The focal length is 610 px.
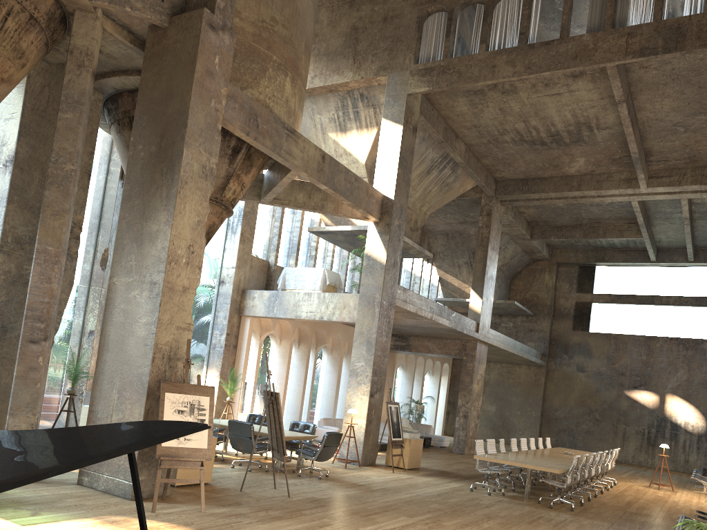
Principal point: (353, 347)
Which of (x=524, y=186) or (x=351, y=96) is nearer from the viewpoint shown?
(x=351, y=96)

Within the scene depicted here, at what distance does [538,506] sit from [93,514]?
7835 millimetres

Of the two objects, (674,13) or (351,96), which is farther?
(674,13)

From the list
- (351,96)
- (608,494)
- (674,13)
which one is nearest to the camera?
(608,494)

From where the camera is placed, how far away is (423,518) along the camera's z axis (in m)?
8.81

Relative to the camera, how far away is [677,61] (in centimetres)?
1266

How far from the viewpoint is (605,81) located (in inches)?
542

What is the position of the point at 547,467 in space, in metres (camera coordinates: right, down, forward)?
(3.54, 2.20, 11.06)

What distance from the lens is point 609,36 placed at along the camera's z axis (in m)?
12.1

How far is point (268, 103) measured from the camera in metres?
10.7

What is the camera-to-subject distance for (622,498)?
14.0 metres

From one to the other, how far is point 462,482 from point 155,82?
31.8 feet

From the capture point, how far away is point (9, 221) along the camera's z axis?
31.2 feet

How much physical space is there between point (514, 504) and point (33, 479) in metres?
11.0

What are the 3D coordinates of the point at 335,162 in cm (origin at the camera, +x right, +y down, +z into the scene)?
(-38, -379, 1245)

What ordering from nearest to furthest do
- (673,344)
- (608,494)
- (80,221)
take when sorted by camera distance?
(80,221)
(608,494)
(673,344)

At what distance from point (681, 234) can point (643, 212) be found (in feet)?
12.7

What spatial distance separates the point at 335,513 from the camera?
8366 mm

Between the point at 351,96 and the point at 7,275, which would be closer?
the point at 7,275

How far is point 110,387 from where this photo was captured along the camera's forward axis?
8041 mm

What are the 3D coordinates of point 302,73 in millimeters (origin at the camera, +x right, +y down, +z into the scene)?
(-984, -5233, 11603)

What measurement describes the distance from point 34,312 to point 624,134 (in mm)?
15003

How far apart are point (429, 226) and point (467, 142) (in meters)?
7.50
